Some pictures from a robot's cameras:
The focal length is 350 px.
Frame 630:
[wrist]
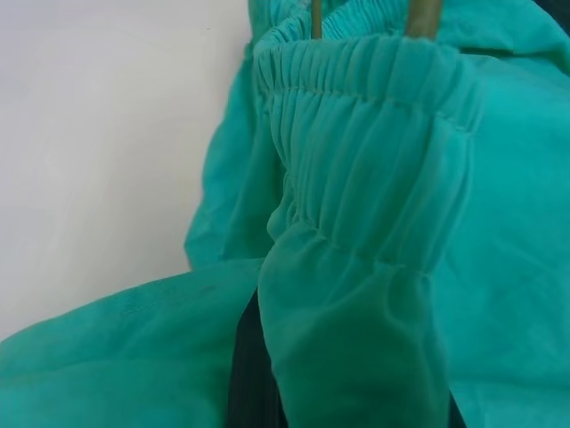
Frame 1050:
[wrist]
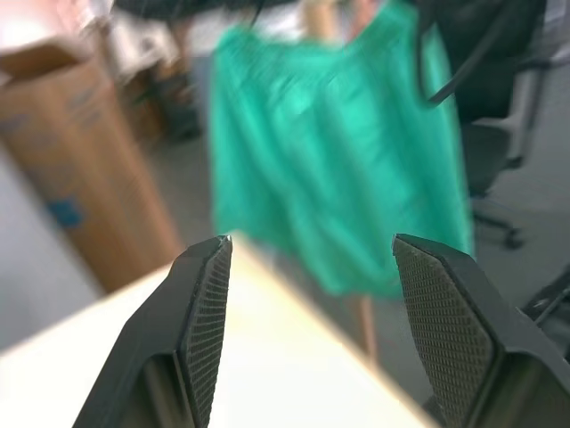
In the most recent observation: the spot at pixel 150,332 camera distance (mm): 63
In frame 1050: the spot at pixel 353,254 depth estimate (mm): 462
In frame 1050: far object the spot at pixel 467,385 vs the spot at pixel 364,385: spot at pixel 364,385
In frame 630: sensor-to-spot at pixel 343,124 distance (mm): 66
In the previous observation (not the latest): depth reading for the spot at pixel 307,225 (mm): 72
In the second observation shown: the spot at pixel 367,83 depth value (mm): 365
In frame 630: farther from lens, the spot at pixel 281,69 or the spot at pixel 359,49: spot at pixel 281,69
